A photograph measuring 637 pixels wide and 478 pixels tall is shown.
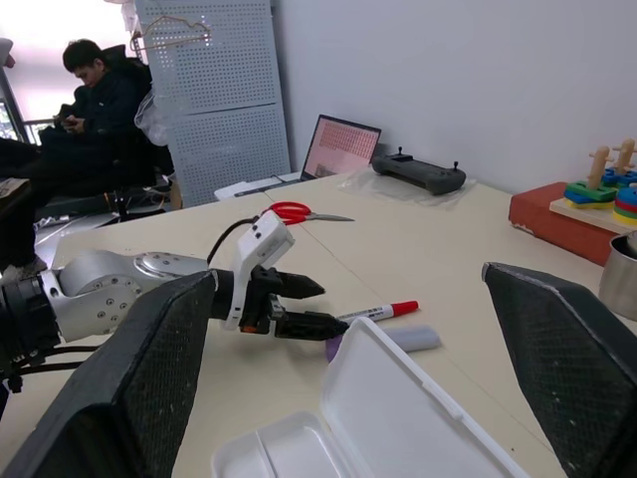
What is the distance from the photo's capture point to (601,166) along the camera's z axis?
517 millimetres

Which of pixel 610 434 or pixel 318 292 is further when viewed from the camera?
pixel 318 292

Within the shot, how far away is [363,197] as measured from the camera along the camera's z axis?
2.653 feet

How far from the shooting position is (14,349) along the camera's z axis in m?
0.281

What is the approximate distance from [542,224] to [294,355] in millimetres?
426

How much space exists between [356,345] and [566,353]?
24.3 centimetres

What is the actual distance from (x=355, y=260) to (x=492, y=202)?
329 mm

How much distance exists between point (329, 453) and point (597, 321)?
278 mm

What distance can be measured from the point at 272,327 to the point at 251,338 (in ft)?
0.205

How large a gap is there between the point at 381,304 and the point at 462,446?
0.267 meters

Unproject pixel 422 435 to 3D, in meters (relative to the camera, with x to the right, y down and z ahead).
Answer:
(0.064, 0.119, 0.237)

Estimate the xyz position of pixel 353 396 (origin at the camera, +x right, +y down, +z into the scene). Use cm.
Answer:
(2.8, 11.9, 29.7)

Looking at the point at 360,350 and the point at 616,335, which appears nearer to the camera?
the point at 616,335

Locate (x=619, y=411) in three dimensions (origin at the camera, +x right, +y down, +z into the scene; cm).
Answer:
(4.6, 2.6, 6.0)

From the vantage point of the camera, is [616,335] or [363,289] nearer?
[616,335]

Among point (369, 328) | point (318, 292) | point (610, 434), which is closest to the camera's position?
point (610, 434)

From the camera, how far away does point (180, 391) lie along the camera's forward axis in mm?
76

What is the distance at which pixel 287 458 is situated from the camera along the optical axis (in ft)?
0.977

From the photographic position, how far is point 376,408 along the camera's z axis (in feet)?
0.898

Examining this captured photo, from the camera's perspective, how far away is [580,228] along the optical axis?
1.730 ft

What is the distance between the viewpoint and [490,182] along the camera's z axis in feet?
2.723

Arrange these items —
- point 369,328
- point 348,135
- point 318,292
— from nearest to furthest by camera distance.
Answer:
point 369,328
point 318,292
point 348,135

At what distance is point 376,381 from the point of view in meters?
0.278
